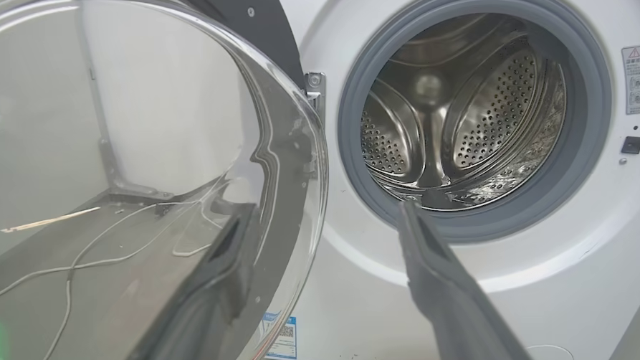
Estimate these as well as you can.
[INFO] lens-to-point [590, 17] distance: 37.9 cm
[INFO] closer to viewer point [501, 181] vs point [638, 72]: point [638, 72]
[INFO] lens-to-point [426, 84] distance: 79.8 cm
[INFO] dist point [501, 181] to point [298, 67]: 36.0 cm
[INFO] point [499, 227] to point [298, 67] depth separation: 11.6 cm
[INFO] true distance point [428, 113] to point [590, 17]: 42.8 cm
